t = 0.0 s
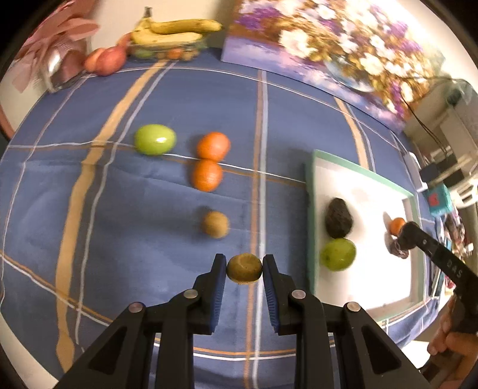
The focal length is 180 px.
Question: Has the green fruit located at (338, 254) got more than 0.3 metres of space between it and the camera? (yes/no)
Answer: No.

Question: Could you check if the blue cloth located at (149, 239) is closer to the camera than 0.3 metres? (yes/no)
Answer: Yes.

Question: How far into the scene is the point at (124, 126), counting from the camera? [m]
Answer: Its depth is about 0.203 metres.

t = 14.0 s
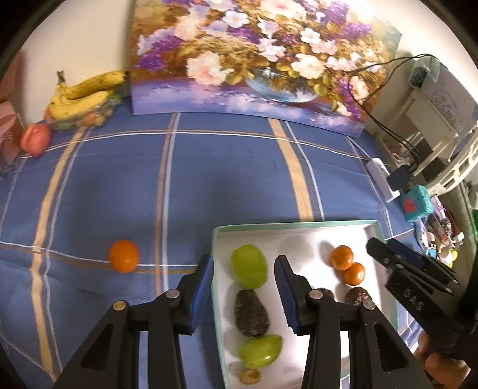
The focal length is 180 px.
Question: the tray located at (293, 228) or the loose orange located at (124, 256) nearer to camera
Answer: The closer one is the loose orange.

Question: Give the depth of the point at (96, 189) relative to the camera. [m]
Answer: The camera is 0.210 metres from the point at (96, 189).

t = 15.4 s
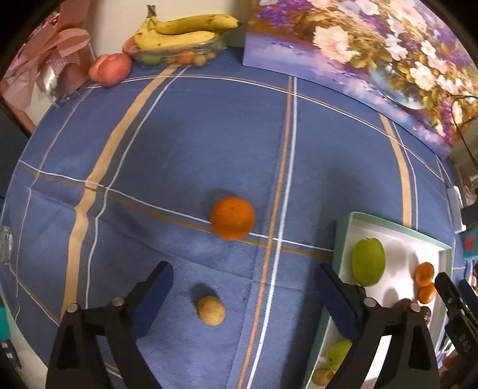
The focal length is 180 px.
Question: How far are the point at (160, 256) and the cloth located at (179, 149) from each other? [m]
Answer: ~0.118 metres

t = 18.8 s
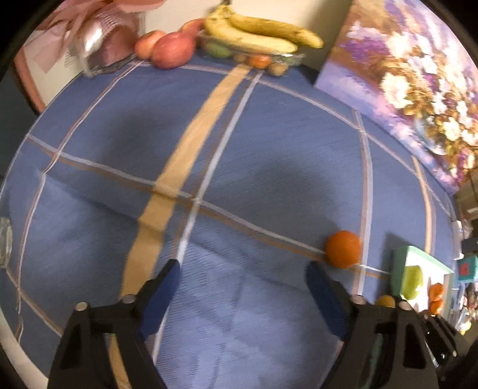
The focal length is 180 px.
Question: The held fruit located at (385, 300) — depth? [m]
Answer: That's 0.121 metres.

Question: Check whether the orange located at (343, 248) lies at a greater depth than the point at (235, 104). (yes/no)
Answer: No.

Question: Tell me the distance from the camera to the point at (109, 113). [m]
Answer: Looks like 0.180 metres.

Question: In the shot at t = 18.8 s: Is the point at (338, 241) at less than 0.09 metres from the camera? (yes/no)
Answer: No.

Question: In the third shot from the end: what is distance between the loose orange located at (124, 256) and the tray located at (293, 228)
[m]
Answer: ~0.210 metres

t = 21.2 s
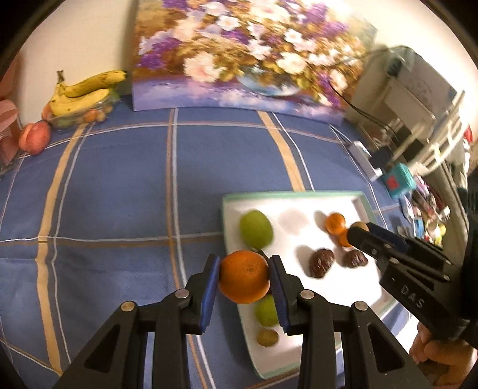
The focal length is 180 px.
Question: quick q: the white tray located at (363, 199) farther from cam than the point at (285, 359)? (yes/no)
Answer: Yes.

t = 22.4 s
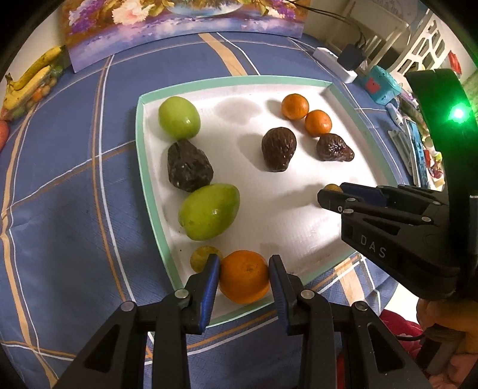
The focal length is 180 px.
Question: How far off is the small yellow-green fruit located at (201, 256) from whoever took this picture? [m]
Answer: Close to 0.129 metres.

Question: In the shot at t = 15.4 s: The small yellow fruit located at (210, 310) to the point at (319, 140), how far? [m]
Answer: I'd say 0.228 metres.

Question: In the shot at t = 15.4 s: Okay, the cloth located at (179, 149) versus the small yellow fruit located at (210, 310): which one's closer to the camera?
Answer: The small yellow fruit, it seems.

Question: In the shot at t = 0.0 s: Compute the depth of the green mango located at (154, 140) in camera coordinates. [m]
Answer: 0.178 metres, roughly.

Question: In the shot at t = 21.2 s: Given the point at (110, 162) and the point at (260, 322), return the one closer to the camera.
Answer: Should be the point at (260, 322).

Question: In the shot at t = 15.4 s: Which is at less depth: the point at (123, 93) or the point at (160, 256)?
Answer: The point at (160, 256), it seems.

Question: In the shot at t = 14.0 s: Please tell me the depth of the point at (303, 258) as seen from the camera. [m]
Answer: About 0.236 metres.

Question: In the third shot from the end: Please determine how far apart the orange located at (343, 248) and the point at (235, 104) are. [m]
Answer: It's about 0.209 metres.

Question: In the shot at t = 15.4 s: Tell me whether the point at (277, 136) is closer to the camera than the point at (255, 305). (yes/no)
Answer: No.

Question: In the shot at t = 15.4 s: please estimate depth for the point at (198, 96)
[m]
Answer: Roughly 0.221 metres.

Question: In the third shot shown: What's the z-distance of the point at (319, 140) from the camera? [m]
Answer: The depth is 0.210 metres.

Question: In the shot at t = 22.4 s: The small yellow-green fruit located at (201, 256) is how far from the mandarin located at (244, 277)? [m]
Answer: My estimate is 0.038 metres.

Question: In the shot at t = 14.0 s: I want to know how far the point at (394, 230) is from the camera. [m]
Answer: Somewhere near 0.307 metres.

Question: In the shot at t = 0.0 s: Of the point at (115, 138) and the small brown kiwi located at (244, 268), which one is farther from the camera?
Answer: The more distant is the point at (115, 138).

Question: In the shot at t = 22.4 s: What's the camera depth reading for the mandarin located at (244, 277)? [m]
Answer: The depth is 0.109 metres.

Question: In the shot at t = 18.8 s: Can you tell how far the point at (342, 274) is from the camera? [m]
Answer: Close to 0.165 metres.

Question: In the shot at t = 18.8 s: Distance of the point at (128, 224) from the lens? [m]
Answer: That's 0.145 metres.

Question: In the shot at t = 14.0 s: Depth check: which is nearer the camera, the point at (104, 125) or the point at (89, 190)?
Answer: Pretty sure it's the point at (89, 190).

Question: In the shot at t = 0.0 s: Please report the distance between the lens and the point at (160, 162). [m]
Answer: Its depth is about 0.198 metres.

